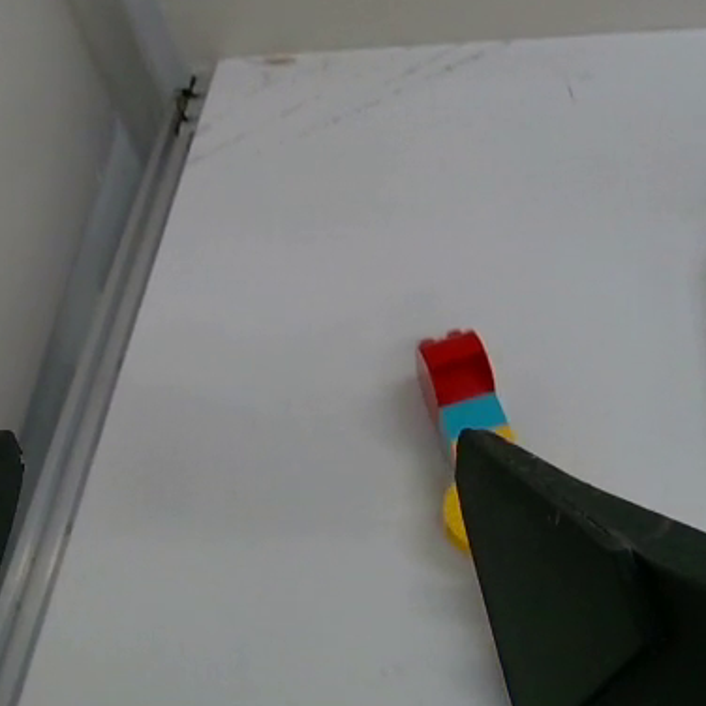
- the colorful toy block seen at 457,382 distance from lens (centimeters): 38.7
